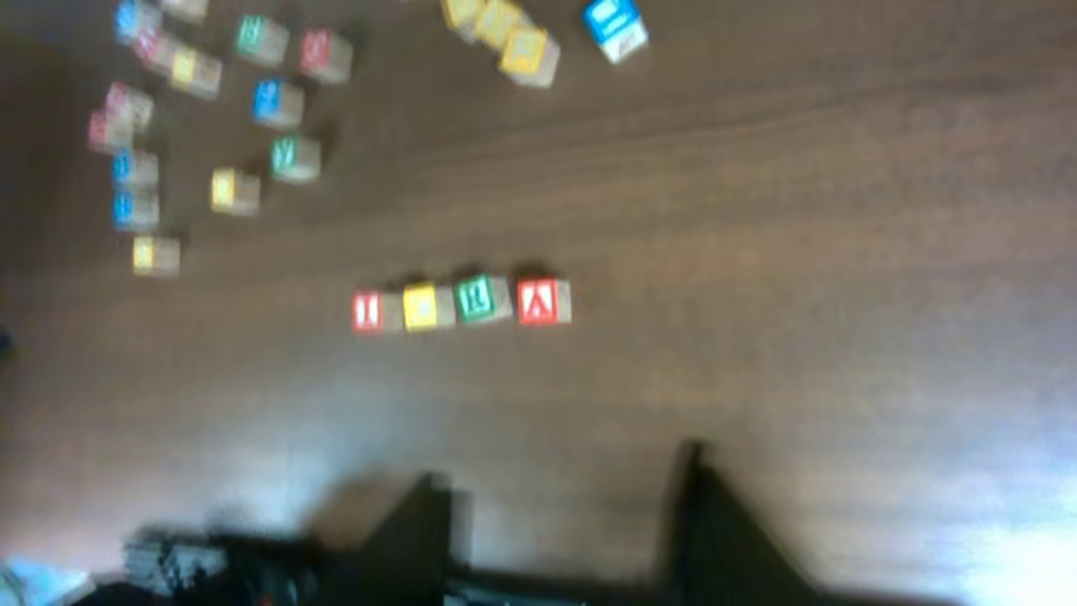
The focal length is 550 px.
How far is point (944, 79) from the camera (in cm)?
32.8
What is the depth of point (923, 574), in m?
0.073
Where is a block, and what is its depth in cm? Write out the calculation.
Pixel: (544, 295)
Edges: (519, 301), (569, 301)
Size in pixels = 569 - 519 = 50 px
Physical size ≈ 3.7 cm
Depth = focal length * physical size / size in pixels = 550 * 3.7 / 50 = 40.7 cm
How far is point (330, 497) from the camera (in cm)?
51.4
